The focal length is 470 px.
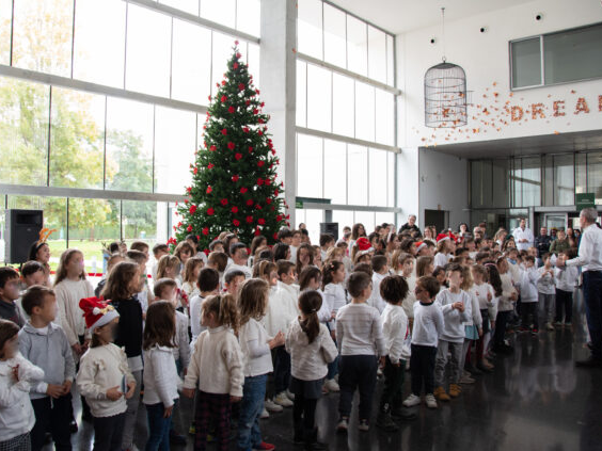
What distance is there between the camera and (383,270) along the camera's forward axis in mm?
5097

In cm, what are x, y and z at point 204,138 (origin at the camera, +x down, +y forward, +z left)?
(-152, 811, 168)

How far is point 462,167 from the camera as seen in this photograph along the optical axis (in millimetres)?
19266

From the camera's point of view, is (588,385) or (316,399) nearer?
(316,399)

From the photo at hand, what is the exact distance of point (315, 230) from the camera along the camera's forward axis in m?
14.7

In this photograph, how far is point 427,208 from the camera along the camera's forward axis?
57.6 feet

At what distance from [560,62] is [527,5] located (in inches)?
86.5

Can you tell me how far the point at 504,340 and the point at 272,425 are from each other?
4.07 metres

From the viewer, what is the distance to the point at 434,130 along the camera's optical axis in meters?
16.6

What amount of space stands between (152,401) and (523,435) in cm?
291

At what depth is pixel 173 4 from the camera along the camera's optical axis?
35.6ft

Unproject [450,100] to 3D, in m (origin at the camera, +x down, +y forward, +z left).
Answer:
(-4.22, 15.68, -5.07)

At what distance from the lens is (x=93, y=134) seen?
938 cm

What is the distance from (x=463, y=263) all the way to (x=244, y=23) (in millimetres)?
9683

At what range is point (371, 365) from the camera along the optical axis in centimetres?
363

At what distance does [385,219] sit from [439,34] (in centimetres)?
685

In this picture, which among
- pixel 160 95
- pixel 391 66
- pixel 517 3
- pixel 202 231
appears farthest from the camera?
pixel 391 66

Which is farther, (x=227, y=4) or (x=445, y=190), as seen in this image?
(x=445, y=190)

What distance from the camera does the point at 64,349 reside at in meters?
3.07

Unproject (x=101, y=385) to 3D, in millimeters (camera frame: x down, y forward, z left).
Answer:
(938, 2736, 1166)

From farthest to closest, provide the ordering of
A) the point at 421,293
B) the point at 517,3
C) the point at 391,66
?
the point at 391,66
the point at 517,3
the point at 421,293

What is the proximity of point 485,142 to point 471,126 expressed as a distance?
2.36ft

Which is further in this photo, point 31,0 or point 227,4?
point 227,4
